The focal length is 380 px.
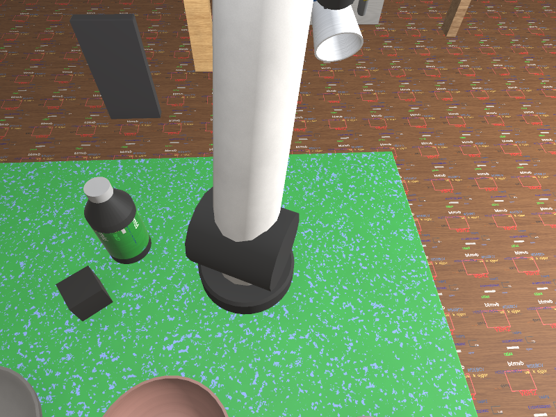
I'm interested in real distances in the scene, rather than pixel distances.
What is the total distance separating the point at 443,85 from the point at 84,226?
6.230 ft

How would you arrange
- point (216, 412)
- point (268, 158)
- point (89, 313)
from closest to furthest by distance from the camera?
point (268, 158)
point (216, 412)
point (89, 313)

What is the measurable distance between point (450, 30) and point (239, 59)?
7.623 ft

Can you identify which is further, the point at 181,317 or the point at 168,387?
the point at 181,317

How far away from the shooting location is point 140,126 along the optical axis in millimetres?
1721

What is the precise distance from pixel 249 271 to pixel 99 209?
0.650 feet

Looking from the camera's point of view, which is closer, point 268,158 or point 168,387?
point 268,158

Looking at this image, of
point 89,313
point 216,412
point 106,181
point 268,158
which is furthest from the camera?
point 89,313

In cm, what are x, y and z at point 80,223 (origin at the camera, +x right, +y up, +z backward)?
(-30.4, -2.3, -59.0)

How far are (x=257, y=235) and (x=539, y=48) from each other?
2.497 meters

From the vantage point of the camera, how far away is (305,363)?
48.2 cm

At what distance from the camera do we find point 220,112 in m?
0.333

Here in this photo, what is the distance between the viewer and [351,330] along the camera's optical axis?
0.507 m

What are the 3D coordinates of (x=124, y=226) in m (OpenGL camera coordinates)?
(-0.195, -0.022, -0.487)

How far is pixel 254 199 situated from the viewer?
0.384 metres

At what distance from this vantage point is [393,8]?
238.7cm

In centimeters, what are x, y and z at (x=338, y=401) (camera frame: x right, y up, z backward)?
(7.2, -23.0, -45.8)

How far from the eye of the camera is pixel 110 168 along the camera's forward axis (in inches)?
25.79

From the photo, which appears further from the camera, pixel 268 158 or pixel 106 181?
pixel 106 181

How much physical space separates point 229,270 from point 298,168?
0.278 m

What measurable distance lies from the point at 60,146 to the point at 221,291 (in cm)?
147.1

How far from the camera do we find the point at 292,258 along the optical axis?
52.9 centimetres

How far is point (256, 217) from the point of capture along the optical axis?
1.323 ft
